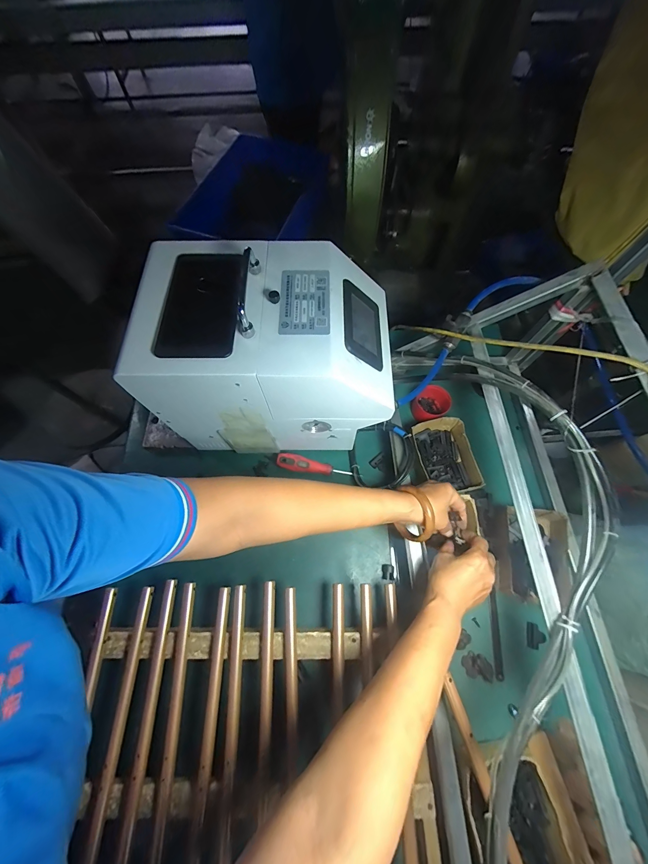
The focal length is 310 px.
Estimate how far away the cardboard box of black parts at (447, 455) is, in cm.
57.6
